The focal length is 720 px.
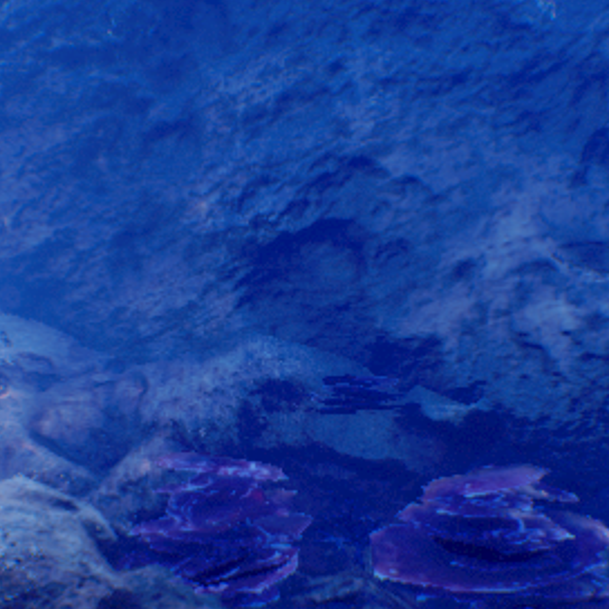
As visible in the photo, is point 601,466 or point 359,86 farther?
point 359,86

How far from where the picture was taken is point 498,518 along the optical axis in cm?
489

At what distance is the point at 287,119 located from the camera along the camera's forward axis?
285 inches

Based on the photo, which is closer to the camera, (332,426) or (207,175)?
(332,426)

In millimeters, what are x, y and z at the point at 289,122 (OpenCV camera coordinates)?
(-163, -1715, 7242)

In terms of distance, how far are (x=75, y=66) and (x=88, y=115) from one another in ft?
1.54

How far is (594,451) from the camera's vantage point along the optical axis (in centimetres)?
580

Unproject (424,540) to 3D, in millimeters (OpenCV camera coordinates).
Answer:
(878, 1770, 5163)

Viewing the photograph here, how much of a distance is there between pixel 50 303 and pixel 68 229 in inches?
34.9

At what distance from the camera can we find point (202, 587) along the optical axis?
4.53 metres

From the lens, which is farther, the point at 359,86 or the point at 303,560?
the point at 359,86

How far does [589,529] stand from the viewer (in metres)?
5.04

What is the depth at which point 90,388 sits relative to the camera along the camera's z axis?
7.17 metres

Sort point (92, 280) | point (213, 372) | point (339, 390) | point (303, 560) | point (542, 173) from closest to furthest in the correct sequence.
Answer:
point (303, 560) → point (339, 390) → point (213, 372) → point (542, 173) → point (92, 280)

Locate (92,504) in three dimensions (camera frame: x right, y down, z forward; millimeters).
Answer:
(-1640, 1566, 5306)

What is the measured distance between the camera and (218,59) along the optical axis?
7.45 meters

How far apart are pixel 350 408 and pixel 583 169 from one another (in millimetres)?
3189

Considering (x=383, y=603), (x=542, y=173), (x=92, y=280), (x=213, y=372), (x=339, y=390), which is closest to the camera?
(x=383, y=603)

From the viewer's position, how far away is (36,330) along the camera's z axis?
7.81 meters

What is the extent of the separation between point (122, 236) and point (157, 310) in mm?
915

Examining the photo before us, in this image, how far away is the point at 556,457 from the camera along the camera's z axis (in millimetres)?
5913

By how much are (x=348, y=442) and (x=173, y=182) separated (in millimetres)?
3183

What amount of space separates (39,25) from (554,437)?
20.4 feet
